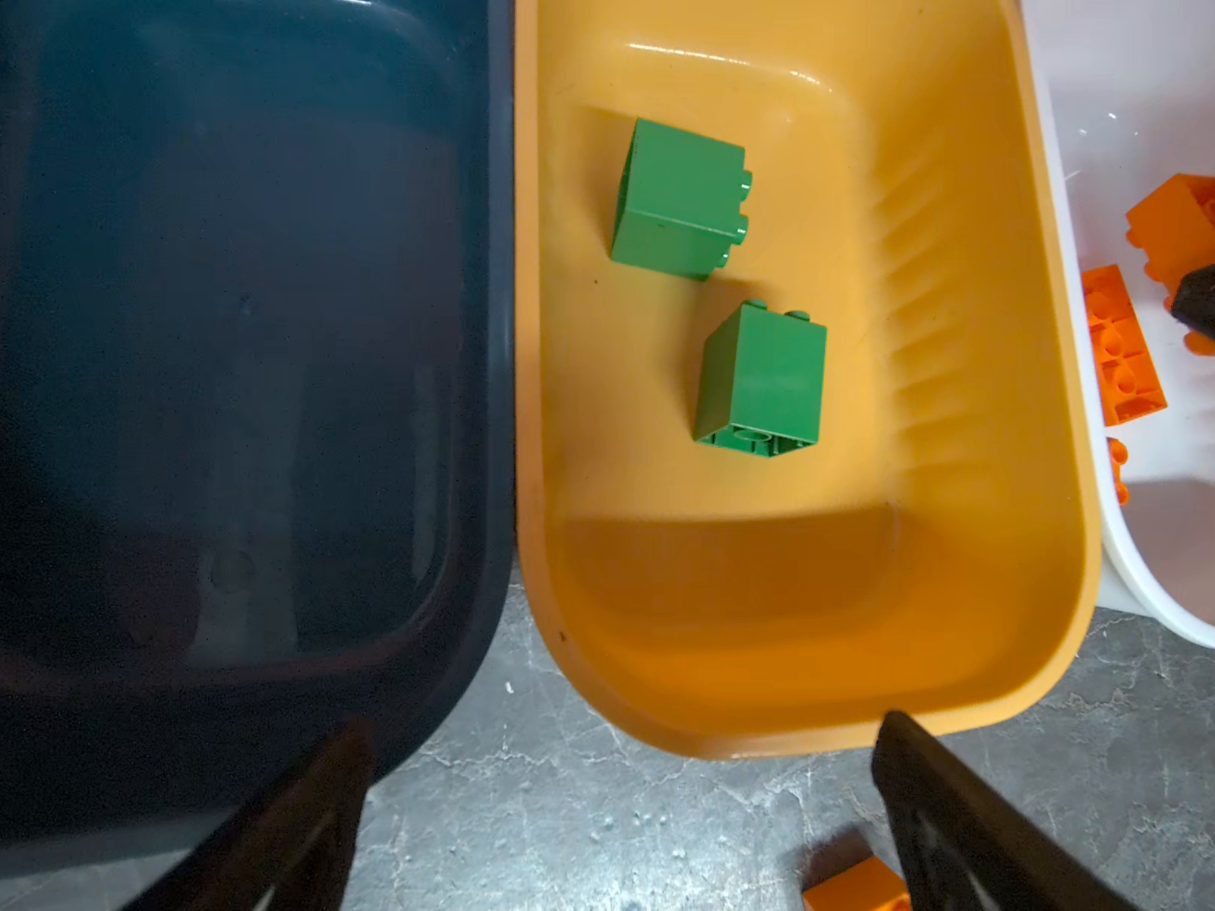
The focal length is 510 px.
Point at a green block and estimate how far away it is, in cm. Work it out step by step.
Position in the image: (681, 222)
Opposite edges: (620, 187), (747, 219)
Apparent size = sqrt((747 - 620)^2 + (219 - 187)^2) = 131 px
Real size ≈ 4.3 cm
Distance = focal length * real size / apparent size = 510 * 4.3 / 131 = 16.7 cm
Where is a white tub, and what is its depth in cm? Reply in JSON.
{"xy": [1197, 86], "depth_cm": 23.7}
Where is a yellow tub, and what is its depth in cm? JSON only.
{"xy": [762, 599], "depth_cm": 18.7}
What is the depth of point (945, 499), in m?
0.188
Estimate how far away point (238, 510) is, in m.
0.156
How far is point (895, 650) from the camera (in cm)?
16.5
